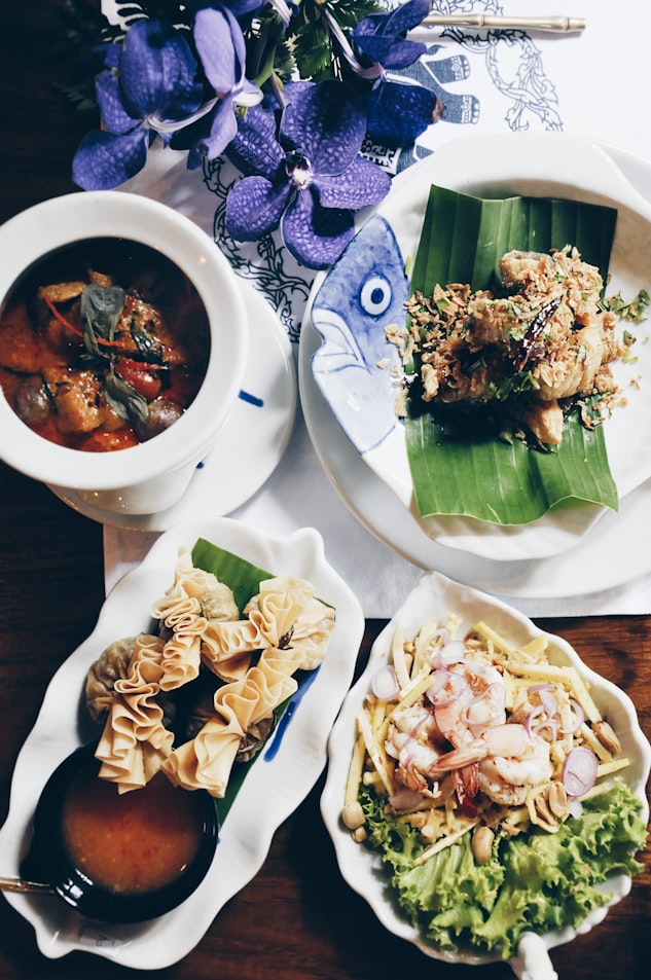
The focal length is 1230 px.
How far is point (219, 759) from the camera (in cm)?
63.7
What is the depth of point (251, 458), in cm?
66.4
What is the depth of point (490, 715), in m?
0.659
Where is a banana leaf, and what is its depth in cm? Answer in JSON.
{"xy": [476, 451], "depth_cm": 66.3}
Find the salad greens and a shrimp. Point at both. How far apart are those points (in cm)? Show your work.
Salad greens: pixel (511, 873), depth ≈ 66.3 cm
Shrimp: pixel (503, 762), depth ≈ 65.5 cm
Offset across the image ≈ 6.2 cm
Depth offset = 66.3 - 65.5 = 0.8 cm
Straight-line distance = √(offset across the image² + depth offset²) = √(6.2² + 0.8²) = 6.3 cm
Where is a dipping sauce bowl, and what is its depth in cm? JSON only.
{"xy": [119, 843], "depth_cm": 65.3}
